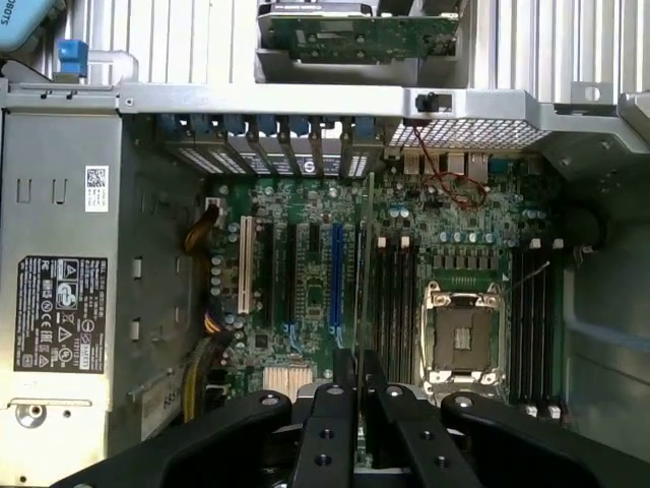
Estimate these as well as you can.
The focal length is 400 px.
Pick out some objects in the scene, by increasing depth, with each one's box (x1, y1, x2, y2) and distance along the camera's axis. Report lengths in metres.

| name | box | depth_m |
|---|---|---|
| blue plastic clip | [57, 40, 88, 78] | 0.226 |
| blue plastic clip | [256, 115, 277, 136] | 0.247 |
| blue plastic clip | [354, 117, 375, 139] | 0.247 |
| blue plastic clip | [157, 114, 178, 136] | 0.247 |
| blue plastic clip | [190, 114, 213, 134] | 0.248 |
| blue plastic clip | [223, 115, 246, 136] | 0.248 |
| blue plastic clip | [289, 115, 310, 137] | 0.248 |
| green computer motherboard | [210, 158, 561, 401] | 0.367 |

